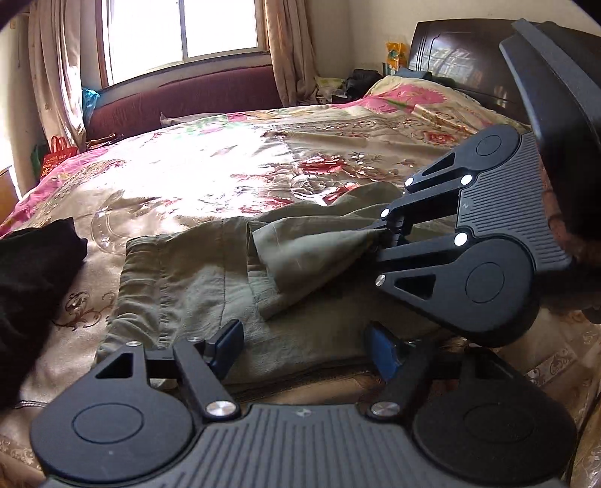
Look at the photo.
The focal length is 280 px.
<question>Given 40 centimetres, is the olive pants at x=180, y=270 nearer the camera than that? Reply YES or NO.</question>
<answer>YES</answer>
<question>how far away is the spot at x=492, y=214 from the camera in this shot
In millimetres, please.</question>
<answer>103 millimetres</answer>
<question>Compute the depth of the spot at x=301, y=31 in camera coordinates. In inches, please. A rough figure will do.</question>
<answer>66 inches</answer>
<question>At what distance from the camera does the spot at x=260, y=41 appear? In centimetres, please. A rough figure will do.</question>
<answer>181 centimetres</answer>
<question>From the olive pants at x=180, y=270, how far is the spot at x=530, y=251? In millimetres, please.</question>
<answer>246 millimetres</answer>
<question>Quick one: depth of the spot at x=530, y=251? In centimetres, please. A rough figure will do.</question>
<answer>8 centimetres</answer>
